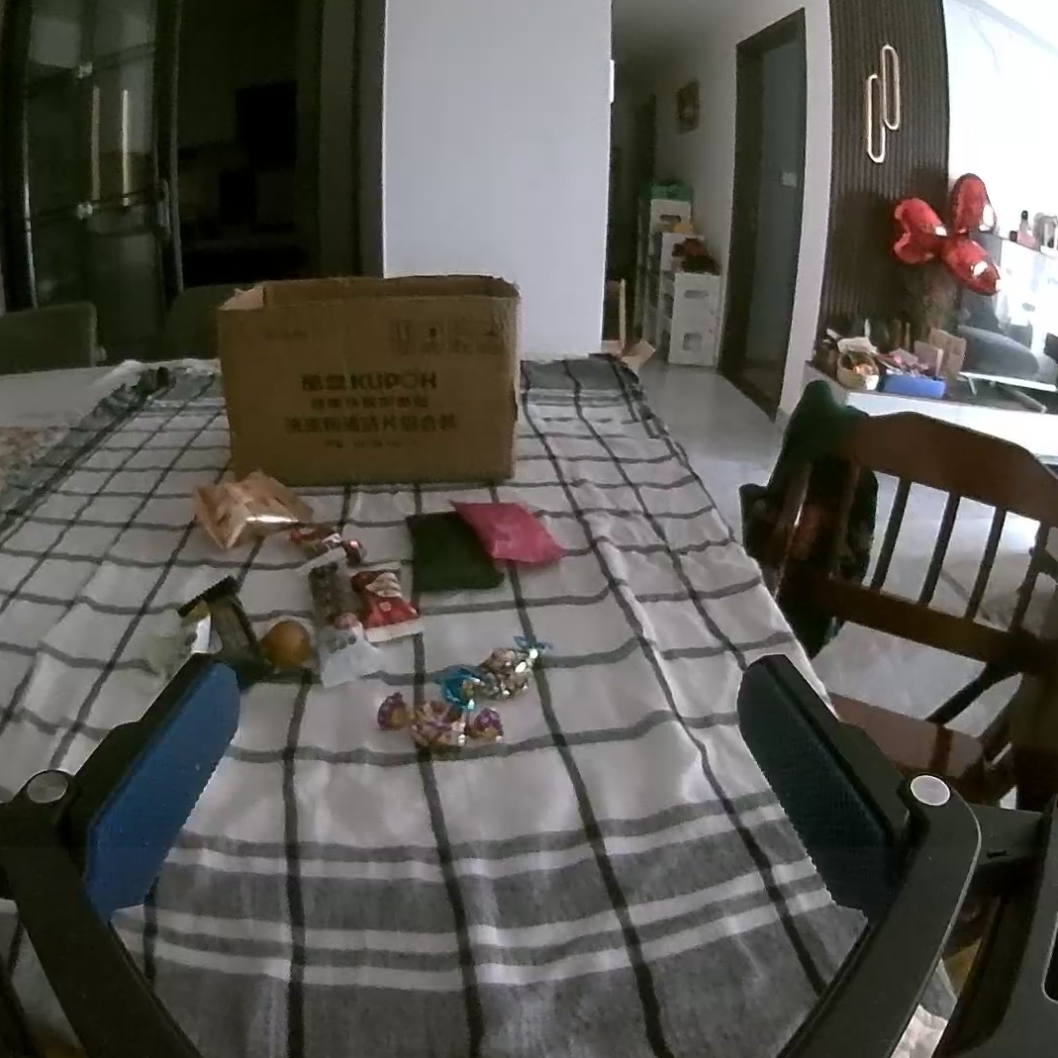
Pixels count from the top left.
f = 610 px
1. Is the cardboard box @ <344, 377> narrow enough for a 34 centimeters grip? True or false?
True
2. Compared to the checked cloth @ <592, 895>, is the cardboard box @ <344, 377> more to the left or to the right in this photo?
Left
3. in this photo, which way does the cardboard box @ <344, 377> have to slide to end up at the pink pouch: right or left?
Right
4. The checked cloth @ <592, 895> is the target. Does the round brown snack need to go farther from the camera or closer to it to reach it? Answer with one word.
Closer
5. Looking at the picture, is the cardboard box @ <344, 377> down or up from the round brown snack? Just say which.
Up
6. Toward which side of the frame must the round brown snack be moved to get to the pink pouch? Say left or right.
Right
